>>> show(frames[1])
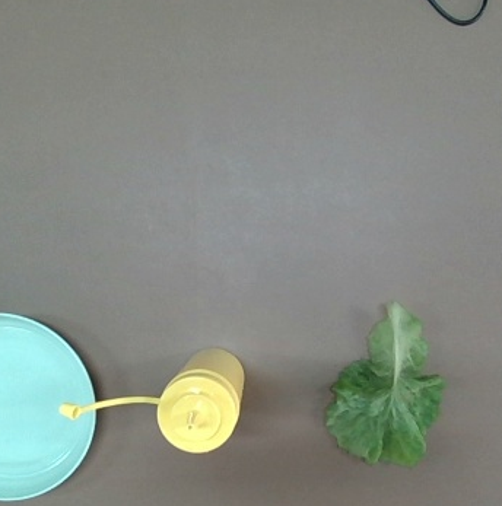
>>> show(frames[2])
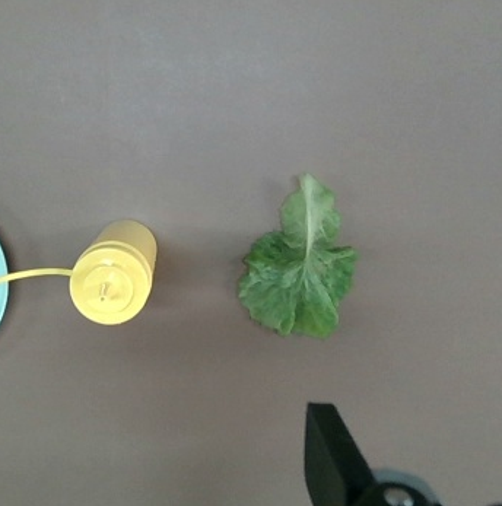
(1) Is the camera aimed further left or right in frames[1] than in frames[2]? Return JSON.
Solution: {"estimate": "left"}
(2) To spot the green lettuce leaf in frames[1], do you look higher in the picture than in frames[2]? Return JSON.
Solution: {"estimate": "no"}
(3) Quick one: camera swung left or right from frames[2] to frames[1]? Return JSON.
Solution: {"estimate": "left"}
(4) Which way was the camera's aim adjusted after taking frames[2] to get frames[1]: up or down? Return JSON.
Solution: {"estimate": "up"}
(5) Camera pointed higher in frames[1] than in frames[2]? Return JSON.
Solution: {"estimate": "yes"}
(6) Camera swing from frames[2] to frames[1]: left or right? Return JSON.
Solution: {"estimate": "left"}
